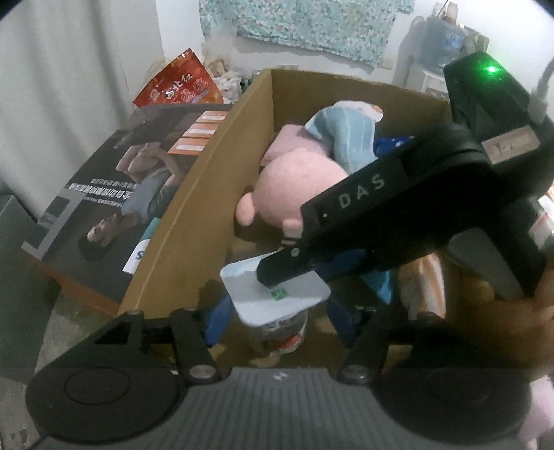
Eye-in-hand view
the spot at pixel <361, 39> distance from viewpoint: 126.7 cm.
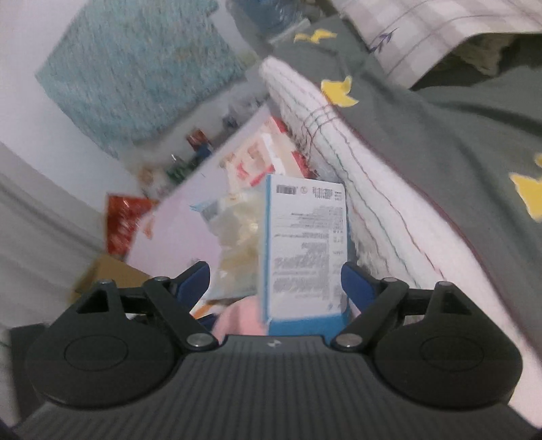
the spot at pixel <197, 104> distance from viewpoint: 158.7 cm.
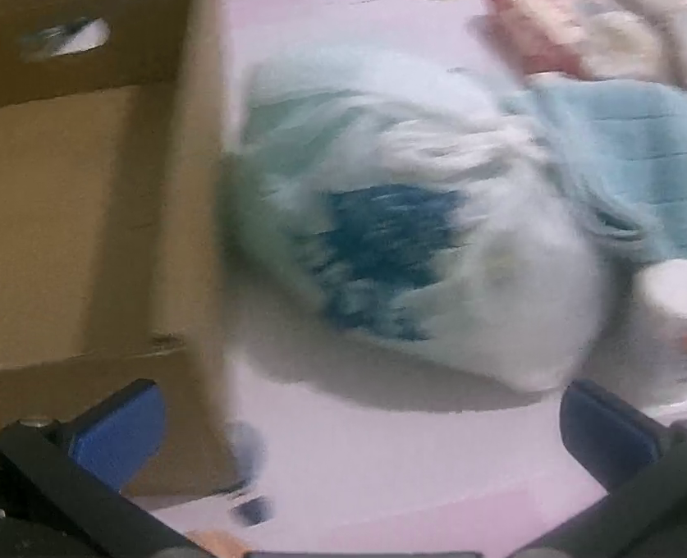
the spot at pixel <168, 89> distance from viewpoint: 49.6 cm.
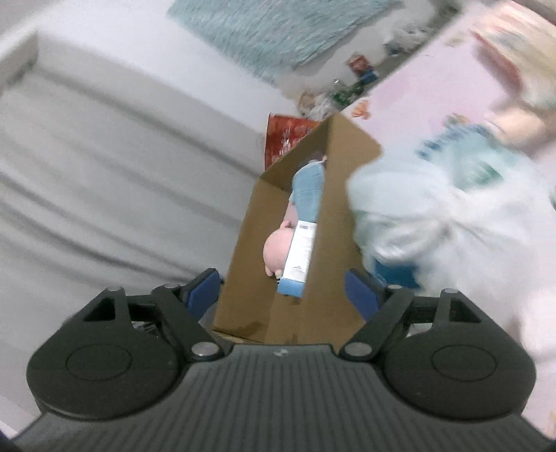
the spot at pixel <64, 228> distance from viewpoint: 107.2 cm.
